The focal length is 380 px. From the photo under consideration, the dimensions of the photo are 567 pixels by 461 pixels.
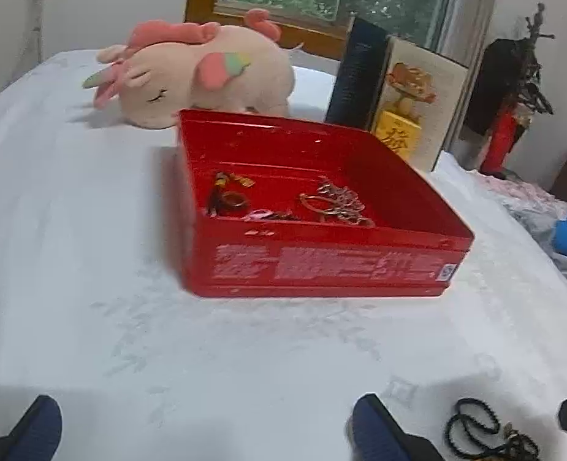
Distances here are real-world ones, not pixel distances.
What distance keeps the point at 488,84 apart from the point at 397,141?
2114mm

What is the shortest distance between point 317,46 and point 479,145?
4.148 feet

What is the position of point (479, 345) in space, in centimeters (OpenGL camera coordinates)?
(18.3, -9.3, -29.9)

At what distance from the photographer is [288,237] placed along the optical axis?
25.1cm

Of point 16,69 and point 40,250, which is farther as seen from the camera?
point 16,69

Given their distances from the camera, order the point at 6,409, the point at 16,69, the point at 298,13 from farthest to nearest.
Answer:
the point at 298,13
the point at 16,69
the point at 6,409

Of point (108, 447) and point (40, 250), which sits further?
point (40, 250)

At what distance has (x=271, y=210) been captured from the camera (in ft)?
1.261

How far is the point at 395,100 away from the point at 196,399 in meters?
0.532

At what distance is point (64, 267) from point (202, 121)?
23.5 centimetres

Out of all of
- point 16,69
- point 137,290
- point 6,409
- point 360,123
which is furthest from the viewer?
point 16,69

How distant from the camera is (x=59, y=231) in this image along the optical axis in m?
0.286

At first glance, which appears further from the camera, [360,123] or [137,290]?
[360,123]

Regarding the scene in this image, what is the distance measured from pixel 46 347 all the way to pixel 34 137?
373mm

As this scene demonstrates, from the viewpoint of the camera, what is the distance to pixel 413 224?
0.398 meters

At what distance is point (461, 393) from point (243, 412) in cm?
17.3

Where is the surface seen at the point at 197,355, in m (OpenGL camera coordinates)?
(-0.053, -0.078, -0.222)

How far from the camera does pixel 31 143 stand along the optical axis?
0.416 metres

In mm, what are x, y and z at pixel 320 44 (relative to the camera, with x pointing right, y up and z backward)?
(247, 1043, -1935)

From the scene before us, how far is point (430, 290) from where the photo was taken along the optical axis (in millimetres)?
331

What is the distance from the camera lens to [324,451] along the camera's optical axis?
0.189 meters

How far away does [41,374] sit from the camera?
0.178m

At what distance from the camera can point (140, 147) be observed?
44.7 cm
